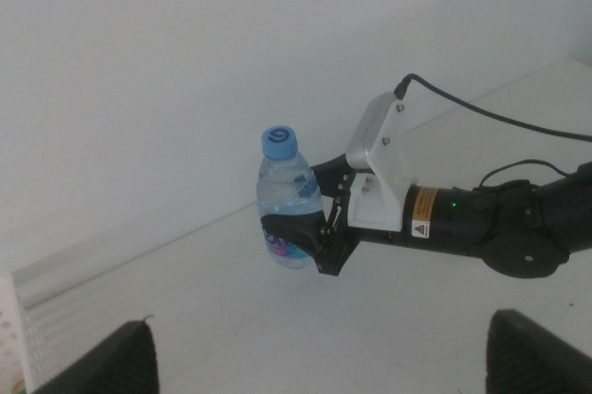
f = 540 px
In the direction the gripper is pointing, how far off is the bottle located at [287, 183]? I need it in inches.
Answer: 14.4 inches
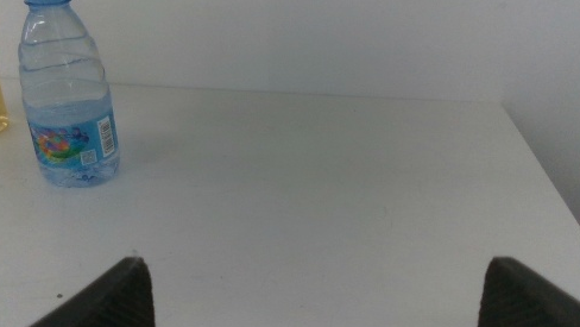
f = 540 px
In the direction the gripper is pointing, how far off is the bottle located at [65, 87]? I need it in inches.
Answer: 11.6 inches
